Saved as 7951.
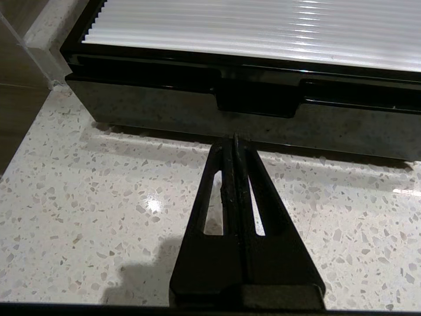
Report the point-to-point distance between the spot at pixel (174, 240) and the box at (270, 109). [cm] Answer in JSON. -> {"value_cm": 9.3}
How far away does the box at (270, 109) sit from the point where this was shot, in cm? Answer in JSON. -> {"value_cm": 15.5}
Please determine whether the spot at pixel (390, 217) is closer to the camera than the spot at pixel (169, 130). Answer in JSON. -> {"value": true}
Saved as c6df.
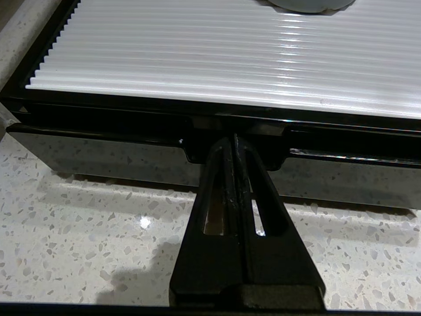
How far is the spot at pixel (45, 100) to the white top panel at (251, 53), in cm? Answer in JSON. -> {"value_cm": 9.5}
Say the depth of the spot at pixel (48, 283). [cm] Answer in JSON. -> {"value_cm": 15.0}
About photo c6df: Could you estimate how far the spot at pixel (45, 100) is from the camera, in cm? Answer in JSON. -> {"value_cm": 12.5}
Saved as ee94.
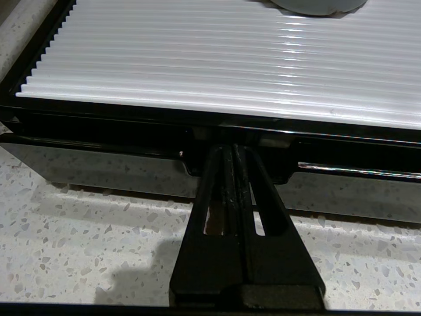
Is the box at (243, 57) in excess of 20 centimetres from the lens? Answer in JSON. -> {"value": false}
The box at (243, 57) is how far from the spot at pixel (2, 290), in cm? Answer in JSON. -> {"value_cm": 16.7}
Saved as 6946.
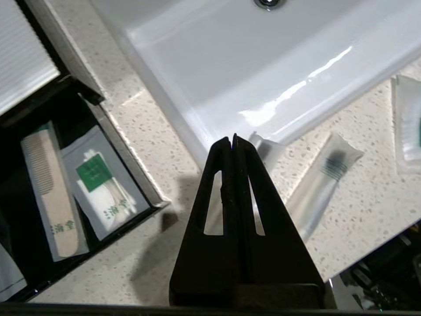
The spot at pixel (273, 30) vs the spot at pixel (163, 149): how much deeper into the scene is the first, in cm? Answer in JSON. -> {"value_cm": 15.6}
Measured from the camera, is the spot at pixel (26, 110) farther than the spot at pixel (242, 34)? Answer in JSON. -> {"value": false}
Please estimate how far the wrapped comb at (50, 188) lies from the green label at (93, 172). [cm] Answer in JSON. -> {"value_cm": 4.9}
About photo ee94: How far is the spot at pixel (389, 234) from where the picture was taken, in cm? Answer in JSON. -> {"value_cm": 15.2}
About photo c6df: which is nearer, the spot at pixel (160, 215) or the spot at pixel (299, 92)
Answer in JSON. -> {"value": "spot at pixel (299, 92)"}
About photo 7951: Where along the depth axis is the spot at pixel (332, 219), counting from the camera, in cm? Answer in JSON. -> {"value_cm": 17.0}
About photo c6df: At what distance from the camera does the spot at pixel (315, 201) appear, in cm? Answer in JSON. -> {"value_cm": 16.6}
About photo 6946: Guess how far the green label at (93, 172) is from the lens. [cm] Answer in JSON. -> {"value_cm": 28.2}
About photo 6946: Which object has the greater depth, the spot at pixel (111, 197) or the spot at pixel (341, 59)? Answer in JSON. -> {"value": "spot at pixel (341, 59)"}
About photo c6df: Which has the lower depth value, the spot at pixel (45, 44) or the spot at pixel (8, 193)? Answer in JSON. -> {"value": "spot at pixel (45, 44)"}
